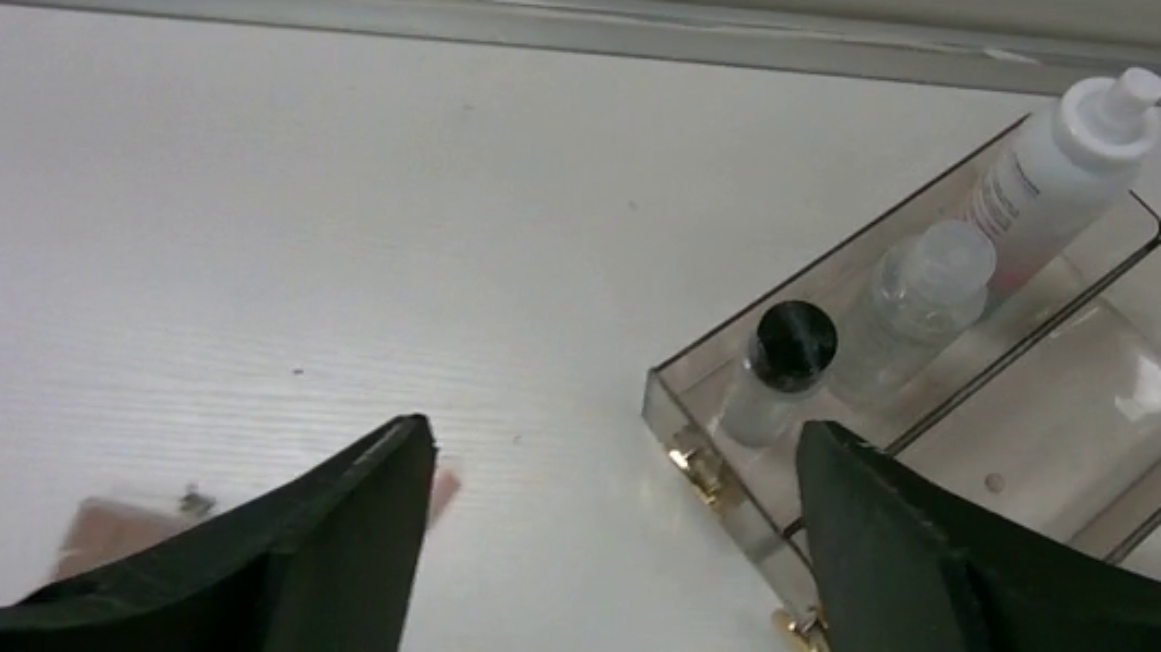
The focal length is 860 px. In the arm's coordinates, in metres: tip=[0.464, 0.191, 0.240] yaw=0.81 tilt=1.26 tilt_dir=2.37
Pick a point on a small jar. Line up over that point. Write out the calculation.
Small jar: pixel (780, 373)
Where the gripper would land: (599, 585)
Error right in the picture ≈ 0.063 m
Error up in the picture ≈ 0.064 m
Picture right, in the arm's axes = (cos(yaw), sin(yaw)) = (cos(0.81), sin(0.81)) = (0.689, 0.724)
Picture up, in the arm's axes = (-sin(yaw), cos(yaw)) = (-0.724, 0.689)
Move = error right · picture right + error up · picture up = 0.063 · (0.689, 0.724) + 0.064 · (-0.724, 0.689) = (-0.003, 0.090) m
New position = tip + move = (0.464, 0.191) + (-0.003, 0.090) = (0.461, 0.281) m
Distance to move = √((-0.003)² + 0.090²) = 0.090 m
Lined up to begin with (within 0.02 m)? 0.090 ≥ 0.02, so no
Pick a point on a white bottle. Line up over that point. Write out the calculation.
White bottle: pixel (1066, 166)
Where the gripper would land: (599, 585)
Error right in the picture ≈ 0.161 m
Error up in the picture ≈ 0.127 m
Picture right, in the arm's axes = (cos(yaw), sin(yaw)) = (cos(0.81), sin(0.81)) = (0.689, 0.724)
Picture up, in the arm's axes = (-sin(yaw), cos(yaw)) = (-0.724, 0.689)
Move = error right · picture right + error up · picture up = 0.161 · (0.689, 0.724) + 0.127 · (-0.724, 0.689) = (0.019, 0.204) m
New position = tip + move = (0.464, 0.191) + (0.019, 0.204) = (0.483, 0.395) m
Distance to move = √(0.019² + 0.204²) = 0.205 m
Lined up to begin with (within 0.02 m)? 0.205 ≥ 0.02, so no
